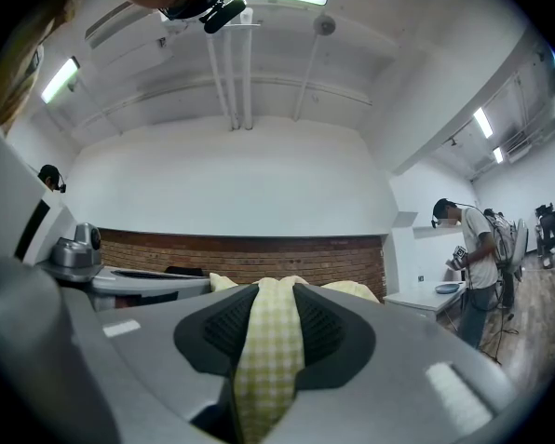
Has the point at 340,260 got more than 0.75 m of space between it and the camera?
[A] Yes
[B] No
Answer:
A
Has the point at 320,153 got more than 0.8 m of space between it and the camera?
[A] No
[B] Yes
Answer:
B
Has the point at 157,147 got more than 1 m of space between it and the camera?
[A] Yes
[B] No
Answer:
A
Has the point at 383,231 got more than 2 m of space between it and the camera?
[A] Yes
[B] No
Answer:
B
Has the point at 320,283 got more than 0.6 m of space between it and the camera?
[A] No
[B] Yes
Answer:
B
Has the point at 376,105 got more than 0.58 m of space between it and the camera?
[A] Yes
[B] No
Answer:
A
